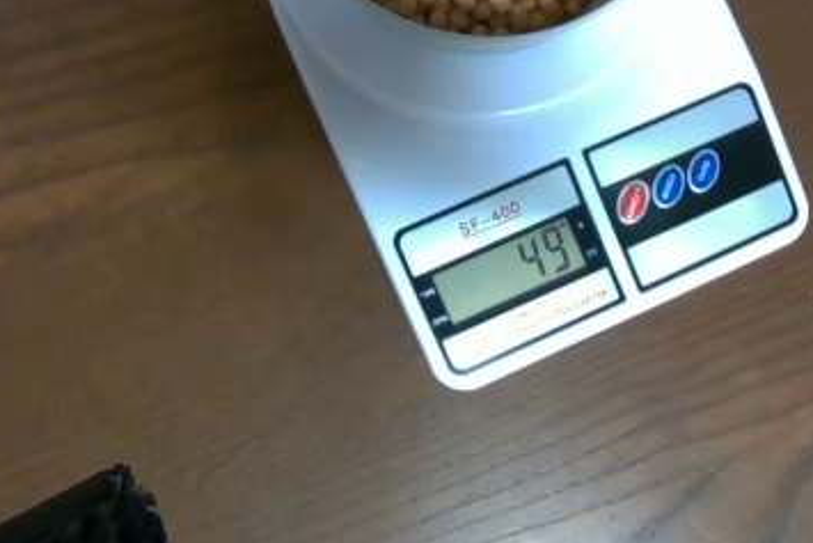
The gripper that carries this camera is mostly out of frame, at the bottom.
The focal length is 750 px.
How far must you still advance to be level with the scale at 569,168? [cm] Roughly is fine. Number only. 18
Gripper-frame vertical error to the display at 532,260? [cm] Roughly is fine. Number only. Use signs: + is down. 4
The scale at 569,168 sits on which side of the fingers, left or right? right
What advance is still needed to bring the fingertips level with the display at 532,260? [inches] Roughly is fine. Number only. 7
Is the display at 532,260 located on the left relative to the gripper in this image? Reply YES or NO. NO.
